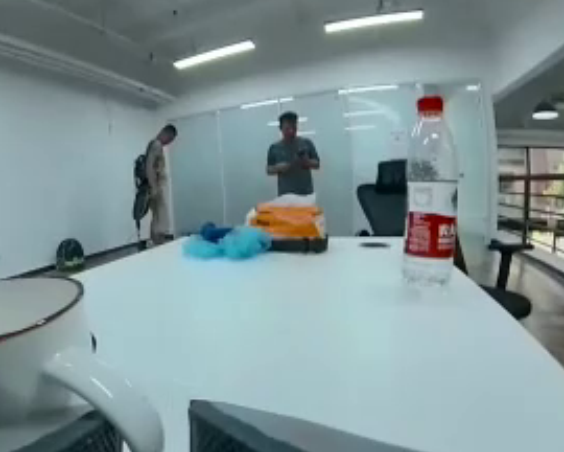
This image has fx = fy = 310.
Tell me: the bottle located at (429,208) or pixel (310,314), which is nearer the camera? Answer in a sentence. The nearer one is pixel (310,314).
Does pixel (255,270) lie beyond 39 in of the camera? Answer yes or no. no
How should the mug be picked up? By its handle, keeping it upright.
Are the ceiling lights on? Yes, they're lit.
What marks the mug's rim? A thin dark line runs around the rim of the white mug.
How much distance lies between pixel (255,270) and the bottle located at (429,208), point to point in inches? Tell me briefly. About 10 in apart.
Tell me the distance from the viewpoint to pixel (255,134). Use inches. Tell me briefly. Close to 212 in.
